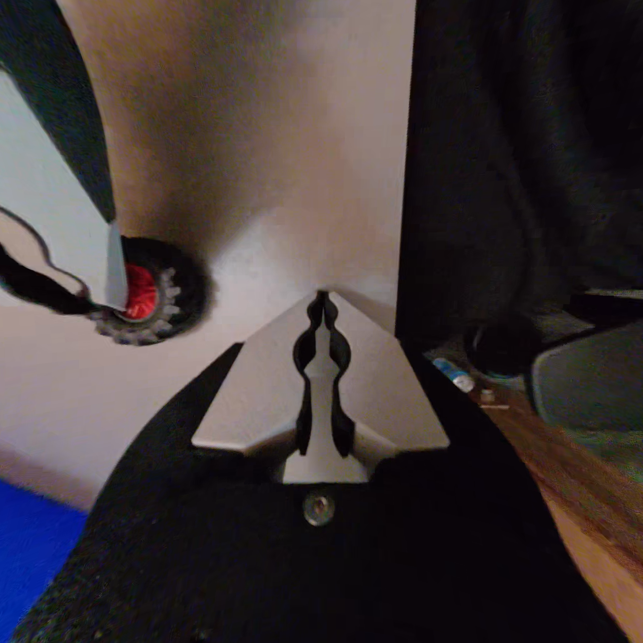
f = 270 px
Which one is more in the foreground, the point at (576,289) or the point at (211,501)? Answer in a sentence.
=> Measured from the camera, the closer of the point at (576,289) and the point at (211,501) is the point at (211,501).
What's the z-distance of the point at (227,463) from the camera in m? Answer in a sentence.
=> From the lens, the point at (227,463) is about 0.061 m away.
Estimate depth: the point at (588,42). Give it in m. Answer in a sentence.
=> The point at (588,42) sits 0.137 m from the camera.
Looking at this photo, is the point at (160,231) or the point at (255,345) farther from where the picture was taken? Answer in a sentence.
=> Of the two, the point at (160,231) and the point at (255,345), the farther is the point at (160,231).
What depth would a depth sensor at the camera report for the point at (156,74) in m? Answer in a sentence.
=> The depth of the point at (156,74) is 0.147 m.
